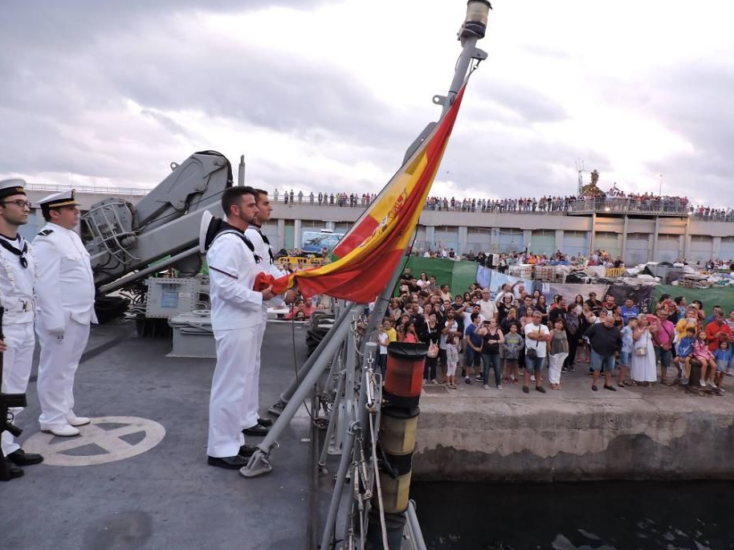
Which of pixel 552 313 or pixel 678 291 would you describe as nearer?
pixel 552 313

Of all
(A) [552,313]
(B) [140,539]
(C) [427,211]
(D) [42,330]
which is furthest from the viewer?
(C) [427,211]

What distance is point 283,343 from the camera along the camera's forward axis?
31.8 ft

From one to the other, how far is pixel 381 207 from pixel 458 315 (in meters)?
7.12

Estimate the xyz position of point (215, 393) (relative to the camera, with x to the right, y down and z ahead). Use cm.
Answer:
(-123, 96, 413)

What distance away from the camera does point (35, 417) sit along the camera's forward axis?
16.4ft

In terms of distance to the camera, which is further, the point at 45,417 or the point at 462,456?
the point at 462,456

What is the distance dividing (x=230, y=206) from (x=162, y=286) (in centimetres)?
519

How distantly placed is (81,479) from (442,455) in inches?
251

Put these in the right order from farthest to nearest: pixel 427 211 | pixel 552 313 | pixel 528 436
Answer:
pixel 427 211 → pixel 552 313 → pixel 528 436

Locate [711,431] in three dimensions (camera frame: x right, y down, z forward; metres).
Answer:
(6.39, 2.90, 9.46)

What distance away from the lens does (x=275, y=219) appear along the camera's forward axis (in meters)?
40.7

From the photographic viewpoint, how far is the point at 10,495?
355cm

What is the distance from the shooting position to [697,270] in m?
28.2

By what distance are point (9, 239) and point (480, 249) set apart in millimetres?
39575

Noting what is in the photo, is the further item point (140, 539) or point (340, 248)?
point (340, 248)

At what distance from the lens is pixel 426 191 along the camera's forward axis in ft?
12.1

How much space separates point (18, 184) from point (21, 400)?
5.47ft

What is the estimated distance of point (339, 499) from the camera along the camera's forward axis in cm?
291

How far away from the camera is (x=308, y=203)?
135 ft

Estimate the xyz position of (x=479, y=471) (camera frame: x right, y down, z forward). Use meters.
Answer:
(2.01, 3.50, 9.07)

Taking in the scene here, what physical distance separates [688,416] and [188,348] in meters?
8.89

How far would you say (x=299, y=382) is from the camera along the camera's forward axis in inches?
213
